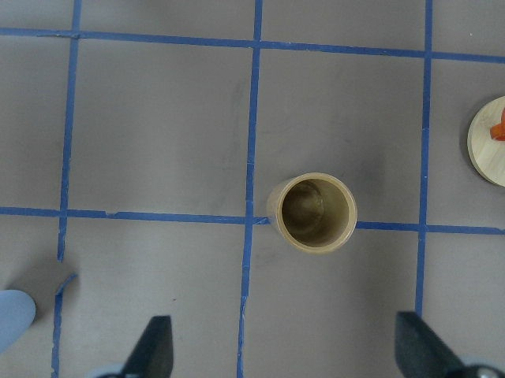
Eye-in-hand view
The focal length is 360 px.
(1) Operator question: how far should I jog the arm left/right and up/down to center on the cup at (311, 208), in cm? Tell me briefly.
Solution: Shift 6.3 cm right and 0.2 cm up.
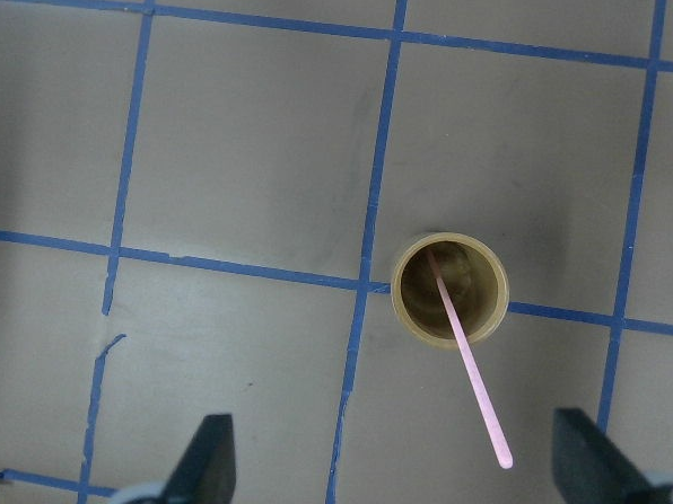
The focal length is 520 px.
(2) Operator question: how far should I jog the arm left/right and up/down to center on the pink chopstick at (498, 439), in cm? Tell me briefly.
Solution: Shift 7.0 cm right and 6.9 cm down.
